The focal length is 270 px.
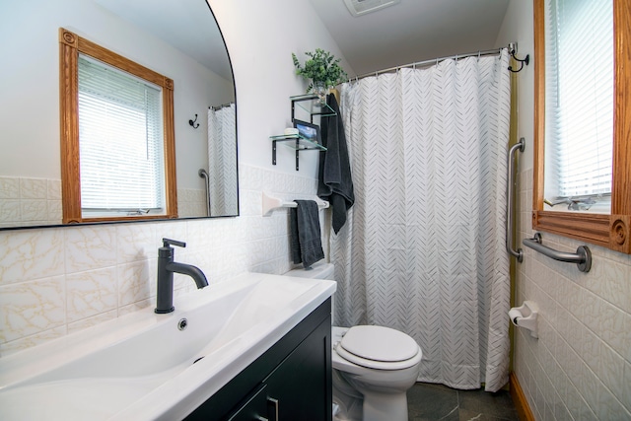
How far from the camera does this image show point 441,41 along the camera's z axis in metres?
2.17

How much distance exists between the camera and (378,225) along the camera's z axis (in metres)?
1.87

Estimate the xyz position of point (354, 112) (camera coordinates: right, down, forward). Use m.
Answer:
(0.28, -0.71, 1.96)

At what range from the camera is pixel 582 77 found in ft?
2.97

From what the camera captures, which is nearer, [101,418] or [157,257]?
[101,418]

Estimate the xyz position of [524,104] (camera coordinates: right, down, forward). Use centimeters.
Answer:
(115, -59, 148)

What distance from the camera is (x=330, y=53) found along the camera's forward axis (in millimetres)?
2096

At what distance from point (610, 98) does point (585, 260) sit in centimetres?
47

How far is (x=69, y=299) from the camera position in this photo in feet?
1.98

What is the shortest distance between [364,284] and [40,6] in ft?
6.34

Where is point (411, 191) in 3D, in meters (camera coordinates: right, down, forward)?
(0.63, -0.12, 1.77)

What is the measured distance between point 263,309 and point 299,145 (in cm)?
99

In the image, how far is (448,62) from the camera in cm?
169

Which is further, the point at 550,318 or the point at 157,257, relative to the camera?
the point at 550,318

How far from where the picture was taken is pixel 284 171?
1482mm

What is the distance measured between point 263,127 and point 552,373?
1.61 m

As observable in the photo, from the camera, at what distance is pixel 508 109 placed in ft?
5.11

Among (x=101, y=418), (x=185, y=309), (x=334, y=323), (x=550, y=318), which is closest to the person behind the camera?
(x=101, y=418)

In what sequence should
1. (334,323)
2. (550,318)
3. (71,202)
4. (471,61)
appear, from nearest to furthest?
(71,202), (550,318), (471,61), (334,323)

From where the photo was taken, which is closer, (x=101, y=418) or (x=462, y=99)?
(x=101, y=418)

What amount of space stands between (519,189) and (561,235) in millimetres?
698

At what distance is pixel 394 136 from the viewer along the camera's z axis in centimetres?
184

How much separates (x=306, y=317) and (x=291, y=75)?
4.45 ft
